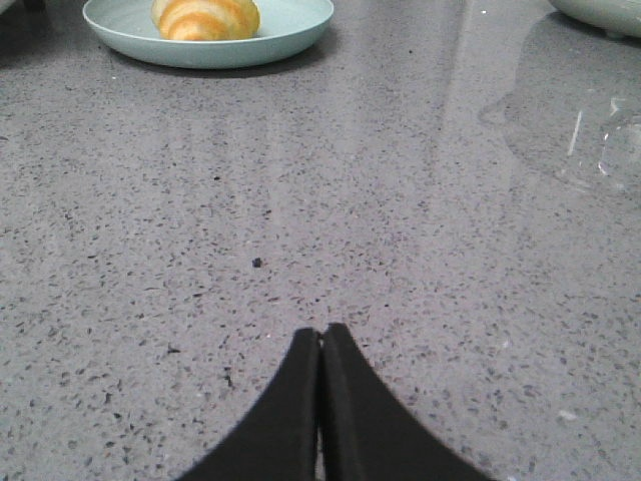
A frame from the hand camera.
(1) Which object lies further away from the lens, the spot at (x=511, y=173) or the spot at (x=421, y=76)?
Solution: the spot at (x=421, y=76)
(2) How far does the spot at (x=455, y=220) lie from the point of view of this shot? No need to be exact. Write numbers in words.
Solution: two hundred twenty-seven millimetres
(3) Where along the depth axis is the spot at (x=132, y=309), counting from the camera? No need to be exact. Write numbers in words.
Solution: one hundred seventy-seven millimetres
